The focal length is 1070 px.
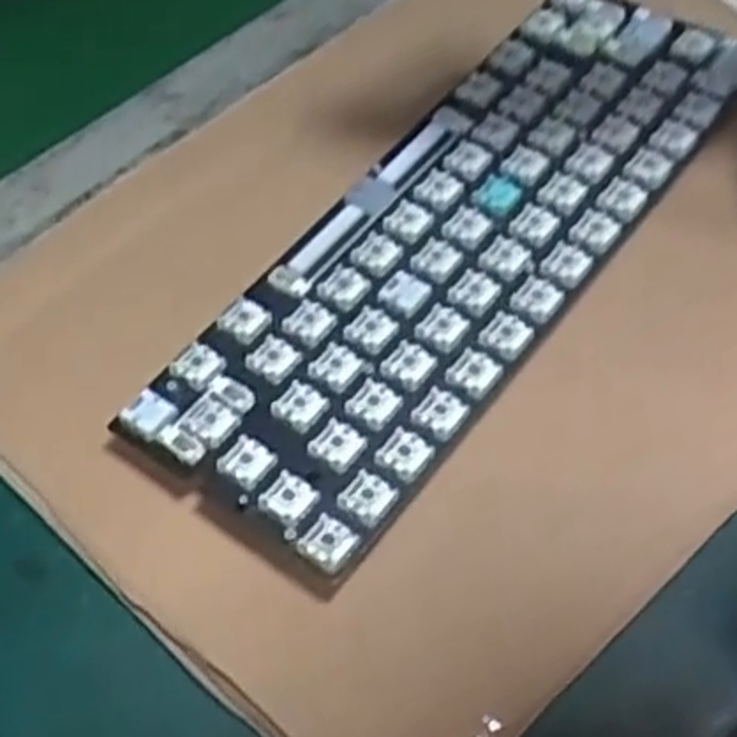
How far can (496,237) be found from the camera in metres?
0.381

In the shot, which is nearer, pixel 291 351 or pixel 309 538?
pixel 309 538

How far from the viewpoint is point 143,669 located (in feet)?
1.023

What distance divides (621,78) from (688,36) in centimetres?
3.8

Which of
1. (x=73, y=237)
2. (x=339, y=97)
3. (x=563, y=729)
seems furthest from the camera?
(x=339, y=97)

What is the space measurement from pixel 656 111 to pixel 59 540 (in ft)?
0.886

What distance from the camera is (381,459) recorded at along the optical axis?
0.329 metres

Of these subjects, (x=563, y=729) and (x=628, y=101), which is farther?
(x=628, y=101)

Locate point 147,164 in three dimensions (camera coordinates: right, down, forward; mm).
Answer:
(-88, -81, 431)

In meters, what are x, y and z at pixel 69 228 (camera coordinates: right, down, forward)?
(-0.114, -0.053, 0.410)

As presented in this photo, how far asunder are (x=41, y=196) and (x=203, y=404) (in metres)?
0.141

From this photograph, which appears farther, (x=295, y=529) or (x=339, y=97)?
(x=339, y=97)

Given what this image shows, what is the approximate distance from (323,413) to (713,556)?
0.420 feet

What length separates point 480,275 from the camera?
37.1 cm

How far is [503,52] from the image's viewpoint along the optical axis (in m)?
0.442

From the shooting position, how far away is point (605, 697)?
0.300m

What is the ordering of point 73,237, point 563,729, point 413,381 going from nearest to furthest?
point 563,729
point 413,381
point 73,237

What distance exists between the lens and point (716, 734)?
296mm

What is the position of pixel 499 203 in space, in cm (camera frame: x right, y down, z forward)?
(4.7, -5.9, 39.1)

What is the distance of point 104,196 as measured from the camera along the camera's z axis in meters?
0.421

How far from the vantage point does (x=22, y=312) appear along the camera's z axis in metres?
0.391

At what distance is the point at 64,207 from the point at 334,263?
0.120 metres

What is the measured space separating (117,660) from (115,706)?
1.4cm
